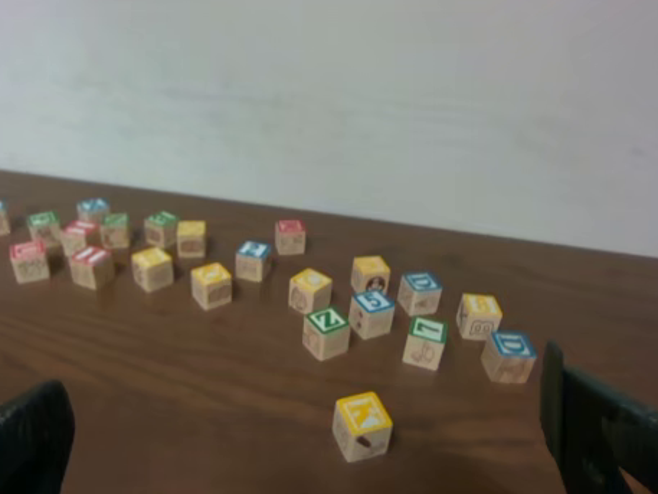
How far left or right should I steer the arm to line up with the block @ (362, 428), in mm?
That's 41 mm right.

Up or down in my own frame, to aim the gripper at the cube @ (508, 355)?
Move the gripper down.

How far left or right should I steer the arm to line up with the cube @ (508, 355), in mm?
That's 168 mm right.

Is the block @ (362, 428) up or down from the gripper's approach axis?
It's down.

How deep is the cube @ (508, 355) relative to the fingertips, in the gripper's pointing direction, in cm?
Around 23.4 cm to go.

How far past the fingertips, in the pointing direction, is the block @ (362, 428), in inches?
Close to 6.2 in.

